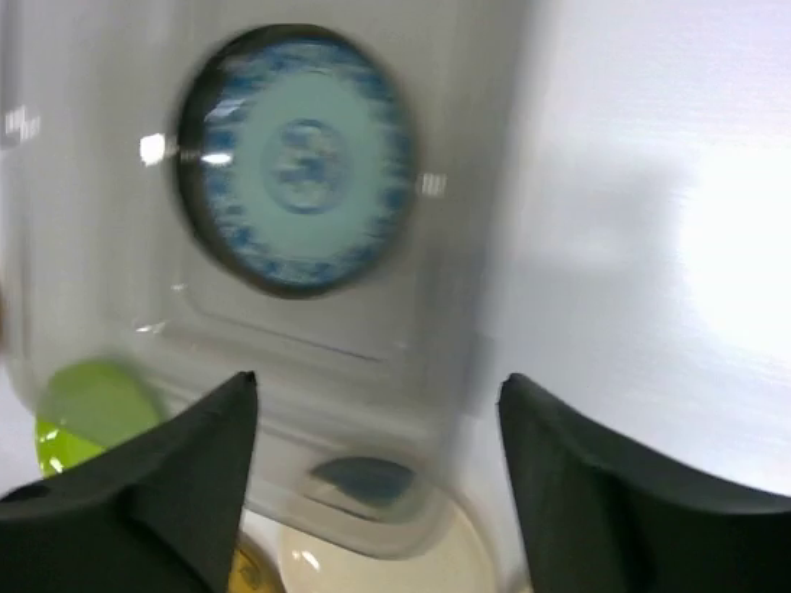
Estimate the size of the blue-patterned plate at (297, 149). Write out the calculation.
Actual span ≈ 15.3 cm
Edge pixels: (296, 26), (296, 295)
Span in pixels = 295 - 26 = 269 px
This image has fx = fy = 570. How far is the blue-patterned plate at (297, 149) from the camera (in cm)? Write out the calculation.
Distance from the camera = focal length · actual span / span in pixels = 570 · 15.3 / 269 = 32.4 cm
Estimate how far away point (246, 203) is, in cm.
34.8
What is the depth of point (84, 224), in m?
0.439
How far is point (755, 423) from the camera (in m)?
0.276
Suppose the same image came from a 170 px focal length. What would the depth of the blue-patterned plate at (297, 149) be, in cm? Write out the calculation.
Distance from the camera = focal length · actual span / span in pixels = 170 · 15.3 / 269 = 9.7 cm
